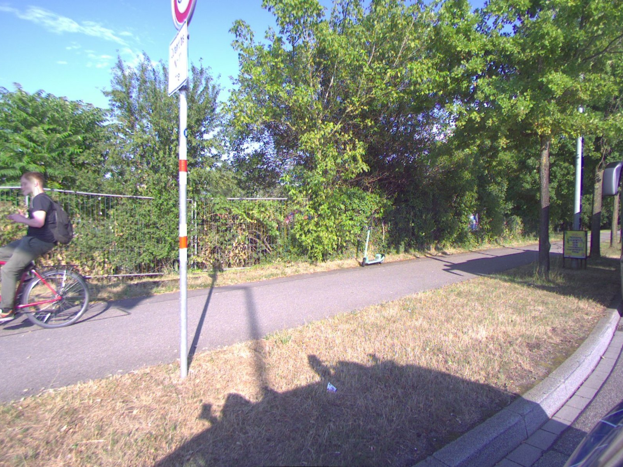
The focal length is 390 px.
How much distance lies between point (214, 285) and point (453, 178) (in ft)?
41.3

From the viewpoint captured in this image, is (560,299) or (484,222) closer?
(560,299)

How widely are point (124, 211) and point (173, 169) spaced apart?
1.54 meters

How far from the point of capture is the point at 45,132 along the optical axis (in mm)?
8527

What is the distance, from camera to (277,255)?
11.0 m

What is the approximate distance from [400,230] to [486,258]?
3331mm

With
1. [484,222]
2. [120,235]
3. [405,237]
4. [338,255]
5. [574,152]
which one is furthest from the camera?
[484,222]

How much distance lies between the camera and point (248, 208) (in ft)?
34.5

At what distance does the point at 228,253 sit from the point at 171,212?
1.91 meters

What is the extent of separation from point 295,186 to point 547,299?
6.27 m

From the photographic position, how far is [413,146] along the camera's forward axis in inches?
506

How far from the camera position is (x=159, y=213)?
9.19 meters

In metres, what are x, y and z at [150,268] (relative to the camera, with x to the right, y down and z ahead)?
(-4.37, 0.91, 10.41)

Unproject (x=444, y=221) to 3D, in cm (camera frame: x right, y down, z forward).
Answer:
(579, -50, 1698)

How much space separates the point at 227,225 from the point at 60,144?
440 cm

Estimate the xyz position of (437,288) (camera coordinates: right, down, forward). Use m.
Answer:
(2.51, 1.05, 7.82)

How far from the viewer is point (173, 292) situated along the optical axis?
680 cm

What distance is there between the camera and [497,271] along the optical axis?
35.8 feet

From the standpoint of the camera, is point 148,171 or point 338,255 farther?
point 338,255

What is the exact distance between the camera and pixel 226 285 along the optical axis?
25.0ft

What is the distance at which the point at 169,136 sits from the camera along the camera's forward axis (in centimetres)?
934

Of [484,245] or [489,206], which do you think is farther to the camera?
[489,206]

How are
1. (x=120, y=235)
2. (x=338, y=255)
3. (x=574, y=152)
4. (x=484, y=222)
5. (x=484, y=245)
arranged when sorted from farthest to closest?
(x=484, y=222) → (x=484, y=245) → (x=574, y=152) → (x=338, y=255) → (x=120, y=235)
